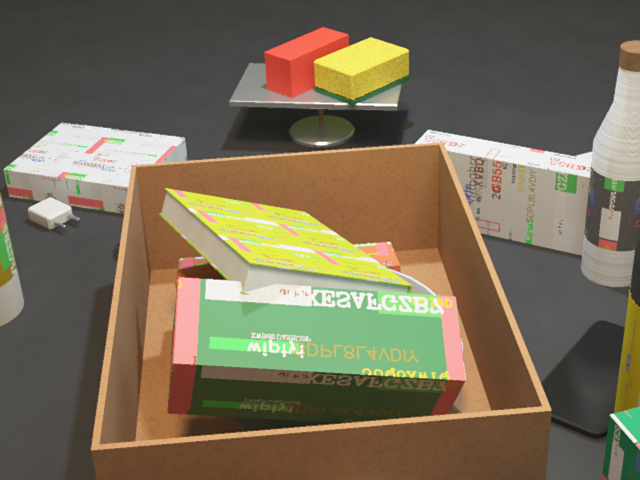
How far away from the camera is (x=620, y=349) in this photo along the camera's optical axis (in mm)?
954

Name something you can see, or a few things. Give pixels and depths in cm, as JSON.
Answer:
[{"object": "charger", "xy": [51, 214], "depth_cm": 118.2}]

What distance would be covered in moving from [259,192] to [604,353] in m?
0.357

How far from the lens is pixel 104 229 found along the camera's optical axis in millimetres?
1183

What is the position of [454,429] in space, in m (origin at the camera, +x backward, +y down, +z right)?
(-0.721, 0.124, 0.088)

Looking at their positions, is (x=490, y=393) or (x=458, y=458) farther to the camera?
(x=490, y=393)

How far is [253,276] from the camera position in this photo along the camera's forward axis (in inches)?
30.72

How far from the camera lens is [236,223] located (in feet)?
2.907

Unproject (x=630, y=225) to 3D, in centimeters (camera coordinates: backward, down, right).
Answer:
(-101.4, -1.3, 28.7)

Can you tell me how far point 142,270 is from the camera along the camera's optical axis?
1.028m

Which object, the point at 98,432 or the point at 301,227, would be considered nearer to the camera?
the point at 98,432

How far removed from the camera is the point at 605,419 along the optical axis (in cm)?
87.7

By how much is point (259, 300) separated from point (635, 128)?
1.317 feet

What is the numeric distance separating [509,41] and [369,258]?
31.65 inches

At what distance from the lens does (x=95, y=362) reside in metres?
0.982

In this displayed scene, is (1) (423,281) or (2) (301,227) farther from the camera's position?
(1) (423,281)

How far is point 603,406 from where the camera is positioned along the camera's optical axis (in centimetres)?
89.1

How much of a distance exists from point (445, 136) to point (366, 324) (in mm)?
406
